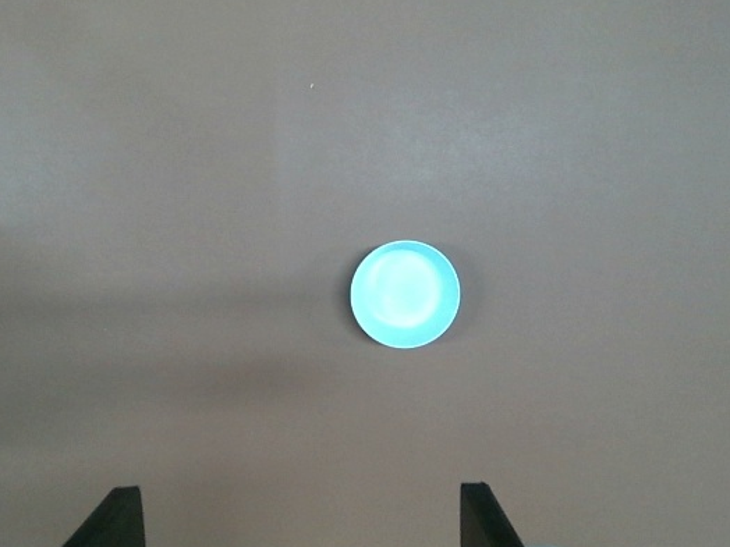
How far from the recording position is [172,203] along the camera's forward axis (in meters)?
0.625

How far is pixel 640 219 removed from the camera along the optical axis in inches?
25.04

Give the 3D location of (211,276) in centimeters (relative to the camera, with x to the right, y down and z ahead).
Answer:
(-18.4, 0.3, 63.6)

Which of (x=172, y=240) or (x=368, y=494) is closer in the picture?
(x=172, y=240)

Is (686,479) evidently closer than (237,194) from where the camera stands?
No

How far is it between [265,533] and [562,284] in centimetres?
48.5

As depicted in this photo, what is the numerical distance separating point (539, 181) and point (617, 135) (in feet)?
0.324

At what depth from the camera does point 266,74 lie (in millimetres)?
610

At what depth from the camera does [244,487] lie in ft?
2.190

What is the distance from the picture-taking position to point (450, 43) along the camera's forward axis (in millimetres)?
610

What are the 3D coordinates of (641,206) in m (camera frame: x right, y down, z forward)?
(0.316, -0.076, 0.634)

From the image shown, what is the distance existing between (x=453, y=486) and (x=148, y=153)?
547mm

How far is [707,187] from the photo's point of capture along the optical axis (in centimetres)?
63.3

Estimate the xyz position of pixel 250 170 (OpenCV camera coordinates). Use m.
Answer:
(-0.133, -0.119, 0.622)

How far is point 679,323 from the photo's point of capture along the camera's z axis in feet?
2.137

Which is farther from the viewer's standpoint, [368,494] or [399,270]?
[368,494]

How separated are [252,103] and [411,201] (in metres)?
0.212

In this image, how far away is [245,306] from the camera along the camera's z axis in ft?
2.101

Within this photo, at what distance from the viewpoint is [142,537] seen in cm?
14.9

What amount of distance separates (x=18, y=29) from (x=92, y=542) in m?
0.676

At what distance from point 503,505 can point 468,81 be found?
20.26 inches
